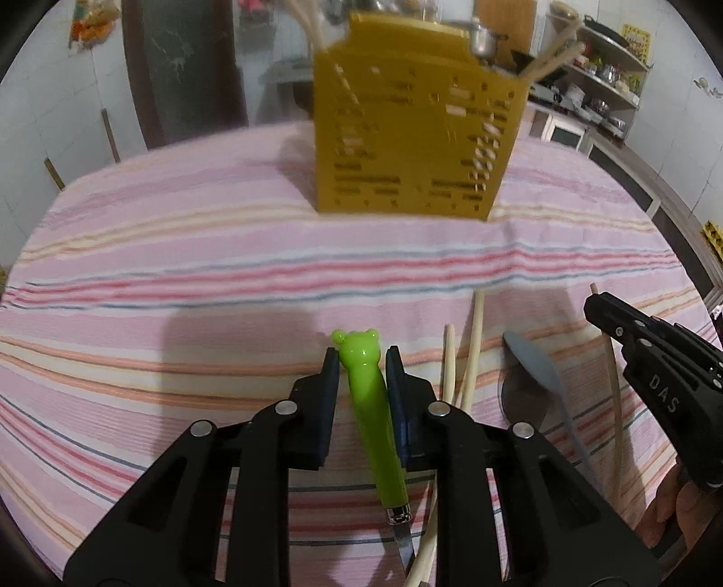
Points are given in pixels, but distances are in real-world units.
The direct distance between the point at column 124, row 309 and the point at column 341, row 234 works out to 175 mm.
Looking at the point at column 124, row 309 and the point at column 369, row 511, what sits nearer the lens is the point at column 369, row 511.
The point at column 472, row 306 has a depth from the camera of 167 mm.
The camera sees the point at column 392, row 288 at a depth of 173 mm.
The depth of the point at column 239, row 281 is 171 mm.
